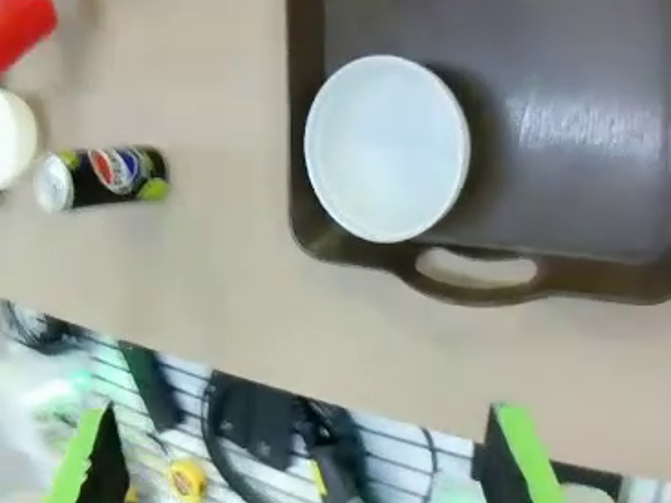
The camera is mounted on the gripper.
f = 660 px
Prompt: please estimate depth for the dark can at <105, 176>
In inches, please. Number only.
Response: 21.5

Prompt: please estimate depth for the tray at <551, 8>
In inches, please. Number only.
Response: 14.9

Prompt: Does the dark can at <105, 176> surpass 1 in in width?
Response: yes

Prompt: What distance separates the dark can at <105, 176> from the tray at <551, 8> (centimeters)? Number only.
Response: 37.4

